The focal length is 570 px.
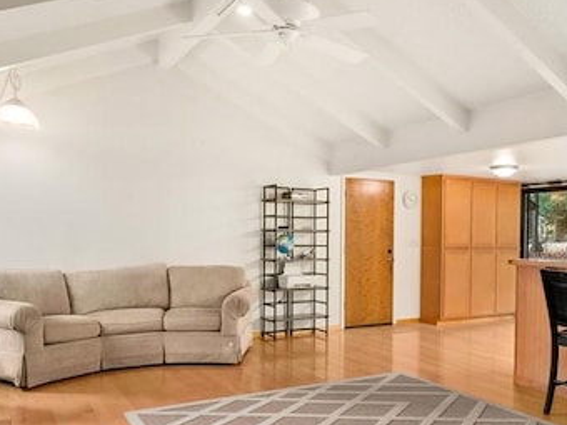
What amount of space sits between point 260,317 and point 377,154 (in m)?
2.44

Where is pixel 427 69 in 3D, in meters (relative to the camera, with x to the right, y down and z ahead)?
(1.23, -1.20, 4.82)

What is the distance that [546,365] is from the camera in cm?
442

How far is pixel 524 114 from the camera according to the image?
459 centimetres

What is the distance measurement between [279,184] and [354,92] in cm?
178

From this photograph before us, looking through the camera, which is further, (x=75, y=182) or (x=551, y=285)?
(x=75, y=182)

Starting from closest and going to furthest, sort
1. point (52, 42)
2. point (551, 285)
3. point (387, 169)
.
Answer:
point (551, 285) → point (52, 42) → point (387, 169)

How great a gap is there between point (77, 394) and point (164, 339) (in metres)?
1.07

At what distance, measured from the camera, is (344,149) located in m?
7.19

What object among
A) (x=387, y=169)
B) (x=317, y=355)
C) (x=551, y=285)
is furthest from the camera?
(x=387, y=169)

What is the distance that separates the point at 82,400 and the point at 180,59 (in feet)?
12.1

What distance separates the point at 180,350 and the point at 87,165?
7.20 ft

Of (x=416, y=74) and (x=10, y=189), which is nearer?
(x=416, y=74)

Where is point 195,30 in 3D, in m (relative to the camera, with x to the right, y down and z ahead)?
(-0.72, -1.54, 5.10)

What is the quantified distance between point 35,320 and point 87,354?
556mm

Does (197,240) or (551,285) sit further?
(197,240)

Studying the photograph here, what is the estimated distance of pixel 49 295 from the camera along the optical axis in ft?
18.3

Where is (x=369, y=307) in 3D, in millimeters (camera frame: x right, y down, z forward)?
(1187, 1307, 7694)

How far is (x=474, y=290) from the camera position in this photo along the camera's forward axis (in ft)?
26.3

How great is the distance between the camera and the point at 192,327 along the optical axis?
5538 millimetres

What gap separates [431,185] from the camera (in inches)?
314

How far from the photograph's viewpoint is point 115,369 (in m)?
5.33

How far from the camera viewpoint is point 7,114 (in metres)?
4.71
